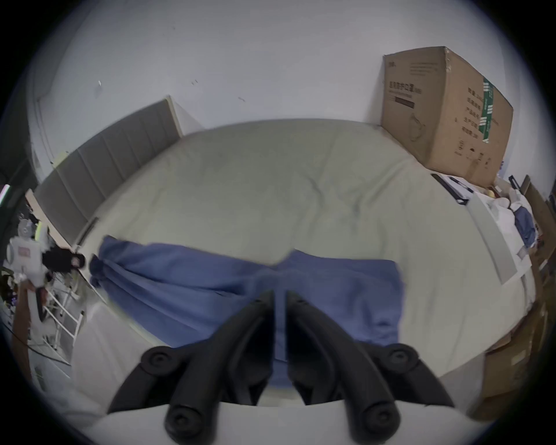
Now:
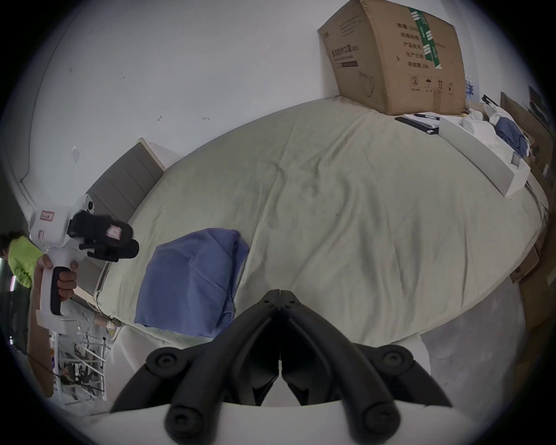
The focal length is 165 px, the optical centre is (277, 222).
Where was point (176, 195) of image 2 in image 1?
[190, 172]
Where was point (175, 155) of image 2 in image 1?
[196, 124]
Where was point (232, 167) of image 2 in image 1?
[262, 165]
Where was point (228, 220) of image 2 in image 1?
[252, 230]
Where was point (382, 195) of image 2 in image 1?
[412, 258]
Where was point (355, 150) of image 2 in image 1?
[394, 198]
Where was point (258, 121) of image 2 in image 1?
[295, 122]
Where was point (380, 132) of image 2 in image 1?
[418, 186]
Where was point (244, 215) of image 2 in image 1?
[272, 230]
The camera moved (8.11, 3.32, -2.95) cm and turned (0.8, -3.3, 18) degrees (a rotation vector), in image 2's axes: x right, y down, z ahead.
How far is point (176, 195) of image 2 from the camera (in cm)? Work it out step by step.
Same point in image 1: (190, 172)
Lens distortion: too large to triangulate
Depth: about 56.9 cm
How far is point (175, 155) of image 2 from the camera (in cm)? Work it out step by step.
Same point in image 1: (196, 124)
Lens distortion: too large to triangulate
Depth: about 113.5 cm
